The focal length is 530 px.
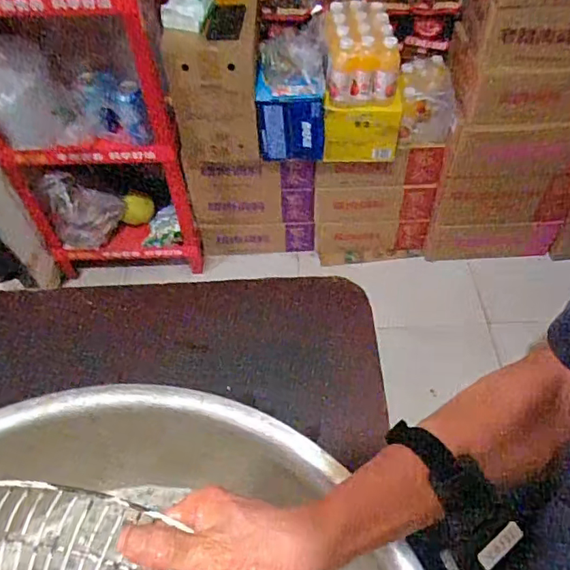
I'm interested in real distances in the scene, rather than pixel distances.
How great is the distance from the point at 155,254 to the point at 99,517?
1.326 metres

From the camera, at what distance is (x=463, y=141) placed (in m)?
1.328

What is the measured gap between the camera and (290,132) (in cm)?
132.3

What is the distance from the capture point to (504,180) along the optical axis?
1445 millimetres

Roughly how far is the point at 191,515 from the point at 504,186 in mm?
1367

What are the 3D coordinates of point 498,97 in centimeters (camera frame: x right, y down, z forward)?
(52.6, -46.2, 126.5)

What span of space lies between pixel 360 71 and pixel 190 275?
0.872 m

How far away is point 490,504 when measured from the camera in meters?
0.380

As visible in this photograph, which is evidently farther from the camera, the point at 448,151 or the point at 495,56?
the point at 448,151

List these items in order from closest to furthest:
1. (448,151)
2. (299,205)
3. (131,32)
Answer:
(131,32)
(448,151)
(299,205)

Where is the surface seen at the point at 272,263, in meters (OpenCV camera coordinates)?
(-0.040, -0.071, 1.747)

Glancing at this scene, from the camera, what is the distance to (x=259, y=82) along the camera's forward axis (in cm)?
122.6

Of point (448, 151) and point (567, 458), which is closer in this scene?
point (567, 458)

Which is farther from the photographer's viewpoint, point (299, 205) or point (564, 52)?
point (299, 205)

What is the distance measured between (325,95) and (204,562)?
1.118 metres

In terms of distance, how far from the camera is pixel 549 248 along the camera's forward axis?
162.9 centimetres

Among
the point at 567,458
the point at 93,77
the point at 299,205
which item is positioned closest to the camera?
the point at 567,458

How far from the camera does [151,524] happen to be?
1.131ft

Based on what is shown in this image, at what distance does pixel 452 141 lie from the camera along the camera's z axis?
133.1 centimetres

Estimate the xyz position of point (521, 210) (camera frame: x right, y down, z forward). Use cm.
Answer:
(70.0, -22.0, 152.7)

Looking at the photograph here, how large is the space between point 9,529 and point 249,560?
0.495ft

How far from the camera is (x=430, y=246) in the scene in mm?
1669

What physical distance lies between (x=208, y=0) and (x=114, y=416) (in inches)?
39.64
